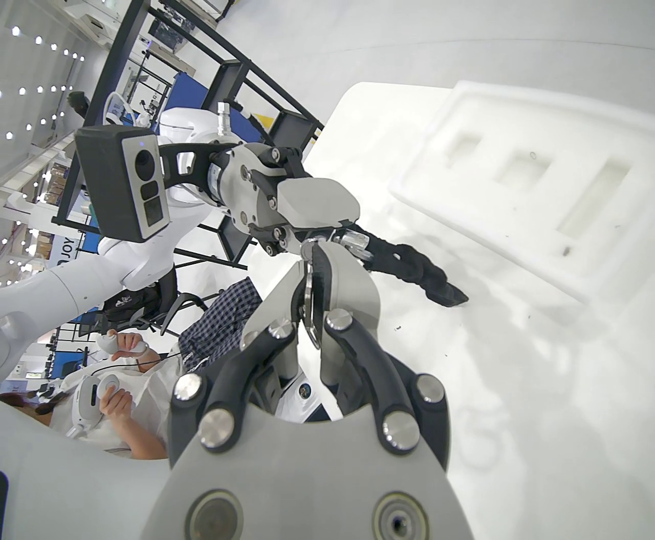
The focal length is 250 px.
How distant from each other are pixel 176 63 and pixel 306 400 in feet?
15.747

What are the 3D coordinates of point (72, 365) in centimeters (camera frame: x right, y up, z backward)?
(-395.5, -179.7, -359.2)

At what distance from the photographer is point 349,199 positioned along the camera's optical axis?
6.75 inches

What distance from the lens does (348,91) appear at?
0.618 m

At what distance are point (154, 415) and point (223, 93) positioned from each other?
1.152m

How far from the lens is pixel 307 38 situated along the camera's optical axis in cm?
231.4

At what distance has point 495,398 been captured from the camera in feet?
0.931

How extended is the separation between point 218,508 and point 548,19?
1.644 m

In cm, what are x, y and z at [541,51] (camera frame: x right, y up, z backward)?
(89.4, 81.0, -87.9)

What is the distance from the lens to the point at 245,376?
66 mm

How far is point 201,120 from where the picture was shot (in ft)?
0.905

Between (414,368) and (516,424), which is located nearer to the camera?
(516,424)

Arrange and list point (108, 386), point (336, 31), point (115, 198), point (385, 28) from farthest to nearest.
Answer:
point (336, 31) → point (385, 28) → point (108, 386) → point (115, 198)

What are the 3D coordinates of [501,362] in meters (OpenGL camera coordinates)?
(0.226, -0.136, -0.290)

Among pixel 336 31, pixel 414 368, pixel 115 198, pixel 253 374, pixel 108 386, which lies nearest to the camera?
pixel 253 374

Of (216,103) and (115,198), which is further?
(216,103)

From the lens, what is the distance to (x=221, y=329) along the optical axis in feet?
2.907

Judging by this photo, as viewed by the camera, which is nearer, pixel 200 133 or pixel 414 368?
pixel 200 133

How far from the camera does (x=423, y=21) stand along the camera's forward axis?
135.9 centimetres

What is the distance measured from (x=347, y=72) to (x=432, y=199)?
1826 millimetres

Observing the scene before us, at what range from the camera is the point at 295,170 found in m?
0.176

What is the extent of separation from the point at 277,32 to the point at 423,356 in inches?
154.67

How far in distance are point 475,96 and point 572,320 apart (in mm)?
337
